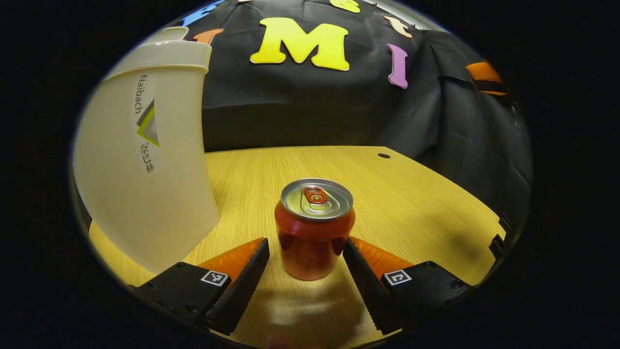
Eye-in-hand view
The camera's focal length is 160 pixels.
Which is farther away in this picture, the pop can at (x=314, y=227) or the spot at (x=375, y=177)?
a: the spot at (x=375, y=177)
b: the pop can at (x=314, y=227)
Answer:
a
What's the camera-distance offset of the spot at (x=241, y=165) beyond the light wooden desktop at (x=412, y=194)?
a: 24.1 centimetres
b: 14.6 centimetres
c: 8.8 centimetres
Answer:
c
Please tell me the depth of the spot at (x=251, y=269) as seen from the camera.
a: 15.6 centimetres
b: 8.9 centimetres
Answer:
b
